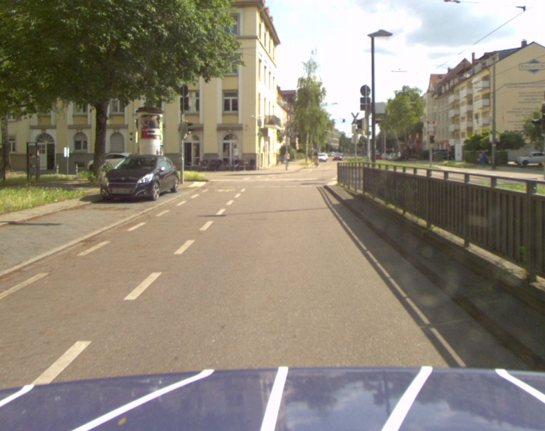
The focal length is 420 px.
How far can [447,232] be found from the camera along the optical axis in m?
5.90

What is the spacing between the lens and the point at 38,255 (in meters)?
7.37

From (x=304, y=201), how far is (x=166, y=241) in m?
6.32

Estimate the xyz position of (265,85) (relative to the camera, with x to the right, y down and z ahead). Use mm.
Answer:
(-644, -13455, 42512)

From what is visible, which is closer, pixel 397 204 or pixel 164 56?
pixel 397 204

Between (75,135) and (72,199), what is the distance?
29.5 m

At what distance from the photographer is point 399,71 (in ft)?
113

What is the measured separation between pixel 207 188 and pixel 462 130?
70.9 meters

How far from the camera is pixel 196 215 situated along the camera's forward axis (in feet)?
37.3

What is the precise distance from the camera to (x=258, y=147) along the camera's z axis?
3844 cm

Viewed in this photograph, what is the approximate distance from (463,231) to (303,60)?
57530 mm

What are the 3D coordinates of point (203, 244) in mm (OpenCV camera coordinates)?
(-1261, 493, 8016)

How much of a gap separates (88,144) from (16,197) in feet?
94.1

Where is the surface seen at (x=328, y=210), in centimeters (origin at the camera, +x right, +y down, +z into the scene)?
(155, -18, 1168)

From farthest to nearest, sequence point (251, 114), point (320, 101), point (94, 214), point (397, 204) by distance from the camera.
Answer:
point (320, 101) > point (251, 114) > point (94, 214) > point (397, 204)

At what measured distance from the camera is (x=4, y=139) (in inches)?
1197

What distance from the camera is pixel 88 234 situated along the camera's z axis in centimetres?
904

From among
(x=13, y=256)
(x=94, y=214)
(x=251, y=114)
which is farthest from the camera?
(x=251, y=114)

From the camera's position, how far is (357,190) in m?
13.5

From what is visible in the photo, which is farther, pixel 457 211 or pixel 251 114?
pixel 251 114

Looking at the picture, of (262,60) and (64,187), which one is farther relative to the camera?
(262,60)

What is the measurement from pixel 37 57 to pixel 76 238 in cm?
1172

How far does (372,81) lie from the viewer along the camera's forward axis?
11.2m
